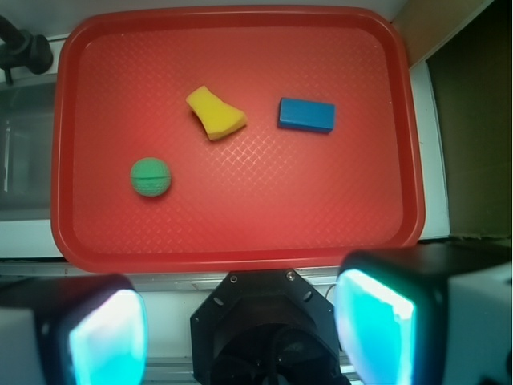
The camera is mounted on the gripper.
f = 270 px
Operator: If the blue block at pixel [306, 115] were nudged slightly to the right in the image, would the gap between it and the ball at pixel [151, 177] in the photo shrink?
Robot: No.
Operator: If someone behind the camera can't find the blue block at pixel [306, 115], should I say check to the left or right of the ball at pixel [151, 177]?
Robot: Right.
